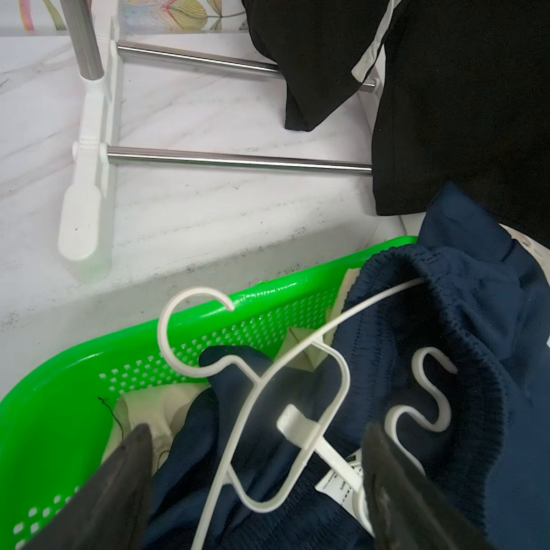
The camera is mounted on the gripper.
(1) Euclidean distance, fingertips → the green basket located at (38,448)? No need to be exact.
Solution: 0.16 metres
